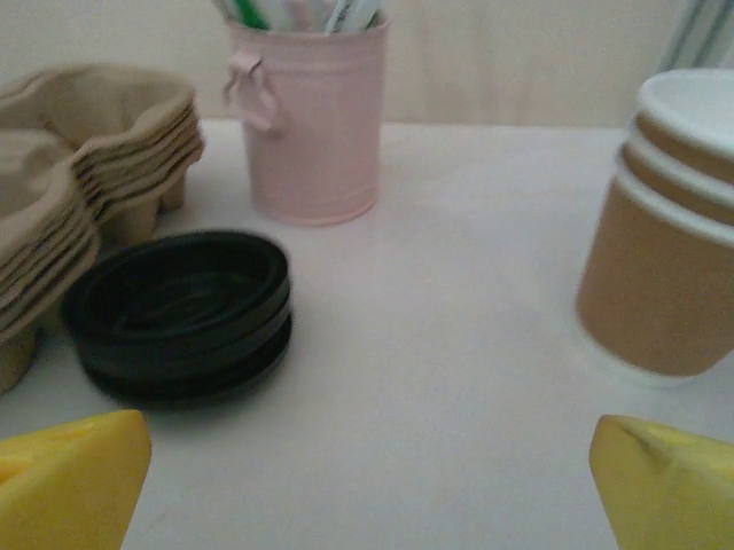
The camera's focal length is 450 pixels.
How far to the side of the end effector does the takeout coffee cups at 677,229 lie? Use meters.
0.106 m to the right
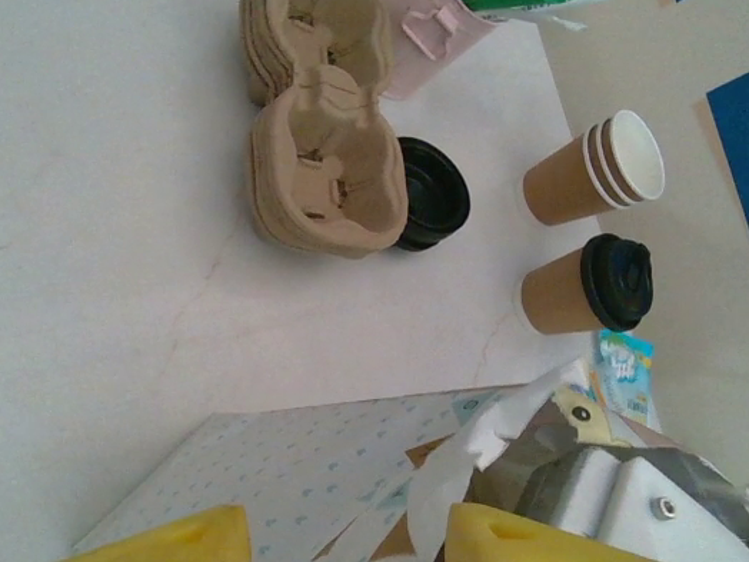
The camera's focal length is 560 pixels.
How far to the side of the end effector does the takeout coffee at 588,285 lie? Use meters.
0.209 m to the right
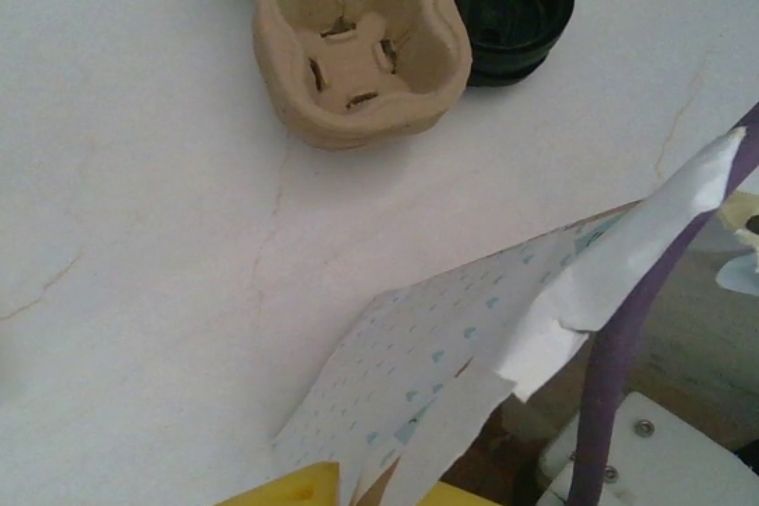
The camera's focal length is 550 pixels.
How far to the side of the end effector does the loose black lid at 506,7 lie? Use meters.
0.101 m to the right
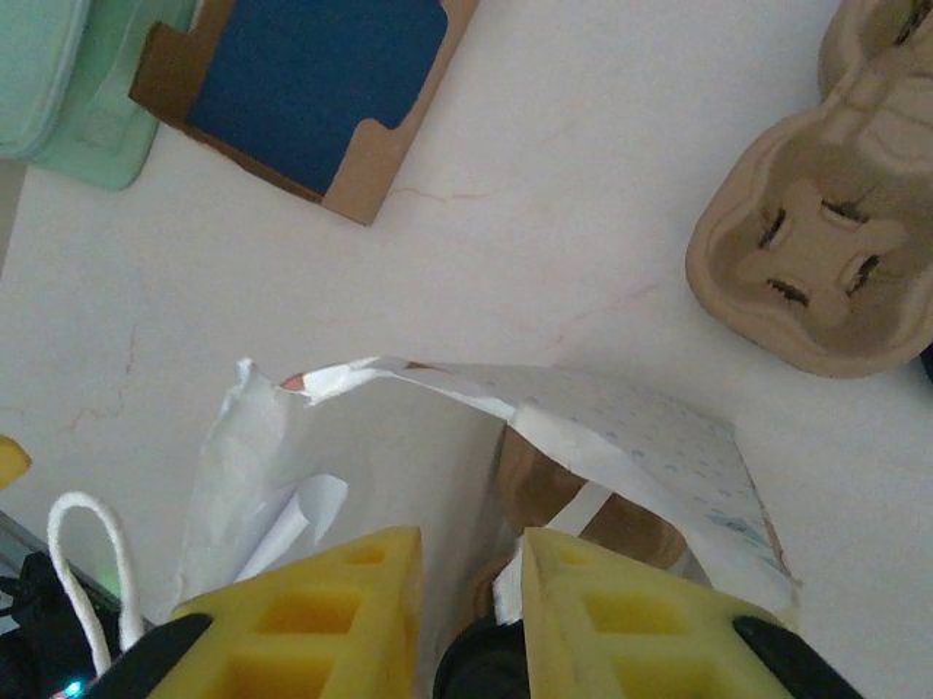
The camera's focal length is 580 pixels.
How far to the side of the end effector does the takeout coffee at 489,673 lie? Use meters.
0.009 m to the right
